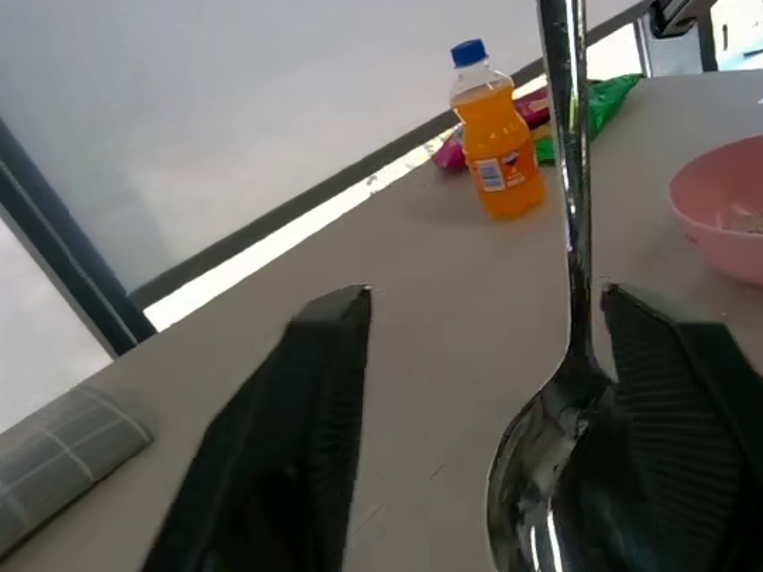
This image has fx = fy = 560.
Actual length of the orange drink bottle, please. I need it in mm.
155 mm
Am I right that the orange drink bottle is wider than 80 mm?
no
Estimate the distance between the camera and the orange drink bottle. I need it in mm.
473 mm
